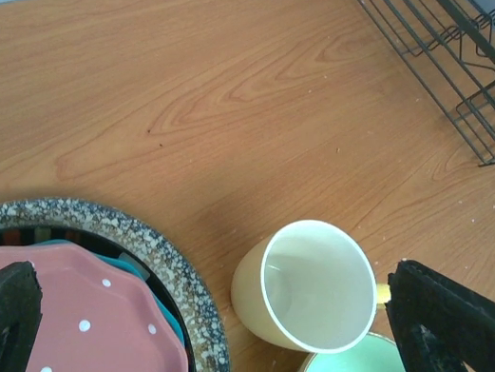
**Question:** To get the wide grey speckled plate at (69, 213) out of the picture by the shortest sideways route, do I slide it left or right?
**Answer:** left

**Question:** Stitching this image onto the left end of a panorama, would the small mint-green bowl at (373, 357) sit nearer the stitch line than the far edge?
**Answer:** yes

